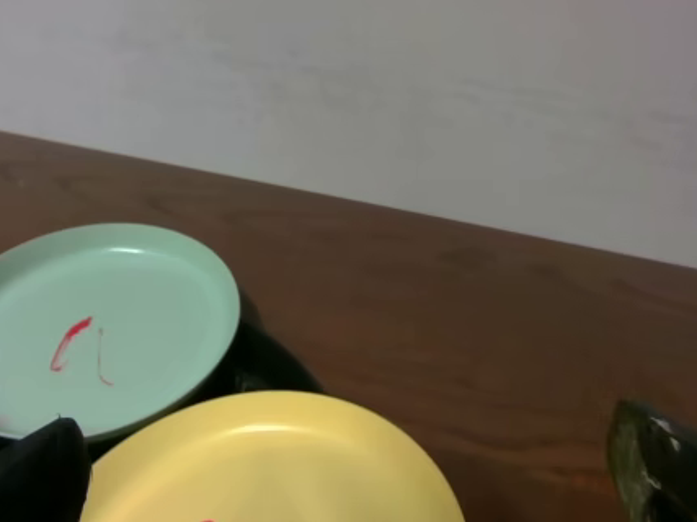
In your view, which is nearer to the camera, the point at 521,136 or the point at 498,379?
the point at 498,379

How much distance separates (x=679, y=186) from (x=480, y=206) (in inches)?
7.88

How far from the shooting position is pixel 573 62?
52.1 cm

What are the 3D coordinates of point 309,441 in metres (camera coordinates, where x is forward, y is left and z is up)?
(0.281, 0.021, -0.096)

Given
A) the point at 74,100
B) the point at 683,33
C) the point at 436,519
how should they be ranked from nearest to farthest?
the point at 436,519, the point at 683,33, the point at 74,100

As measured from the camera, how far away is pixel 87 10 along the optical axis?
579 millimetres

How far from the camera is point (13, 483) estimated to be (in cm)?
7.4

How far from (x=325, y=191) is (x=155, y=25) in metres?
0.261

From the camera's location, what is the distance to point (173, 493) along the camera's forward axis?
0.253m

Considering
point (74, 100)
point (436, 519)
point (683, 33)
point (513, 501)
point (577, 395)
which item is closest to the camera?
point (436, 519)

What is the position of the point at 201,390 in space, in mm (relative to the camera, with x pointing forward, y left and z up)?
(316, 89, -78)

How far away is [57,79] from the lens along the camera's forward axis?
625 mm

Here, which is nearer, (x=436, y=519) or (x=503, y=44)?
(x=436, y=519)

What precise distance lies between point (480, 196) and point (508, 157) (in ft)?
0.171

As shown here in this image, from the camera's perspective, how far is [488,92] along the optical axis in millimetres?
545

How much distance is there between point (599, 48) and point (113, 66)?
0.521 m

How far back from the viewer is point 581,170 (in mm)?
567

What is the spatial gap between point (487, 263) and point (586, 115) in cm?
18.1

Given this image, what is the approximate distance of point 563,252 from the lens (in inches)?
23.02

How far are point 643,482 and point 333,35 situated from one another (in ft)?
1.748

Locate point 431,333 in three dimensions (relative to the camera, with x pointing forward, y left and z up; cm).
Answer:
(42.2, -6.6, -5.7)

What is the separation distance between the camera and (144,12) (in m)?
0.568

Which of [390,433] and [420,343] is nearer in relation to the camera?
[390,433]
